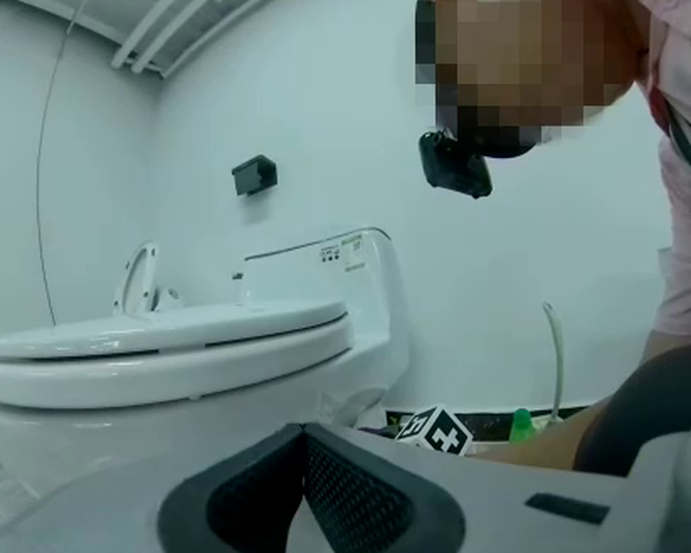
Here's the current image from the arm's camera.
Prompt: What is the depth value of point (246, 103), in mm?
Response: Point (246, 103) lies at roughly 1173 mm from the camera.

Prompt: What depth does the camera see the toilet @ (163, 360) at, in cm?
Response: Looking through the camera, the toilet @ (163, 360) is about 11.8 cm away.

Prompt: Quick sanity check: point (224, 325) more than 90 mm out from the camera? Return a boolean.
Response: true

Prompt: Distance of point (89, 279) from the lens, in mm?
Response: The distance between the lens and point (89, 279) is 1040 mm.

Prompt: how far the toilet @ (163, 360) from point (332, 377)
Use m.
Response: The toilet @ (163, 360) and point (332, 377) are 0.175 m apart.

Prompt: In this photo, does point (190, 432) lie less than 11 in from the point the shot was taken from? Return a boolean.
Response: true

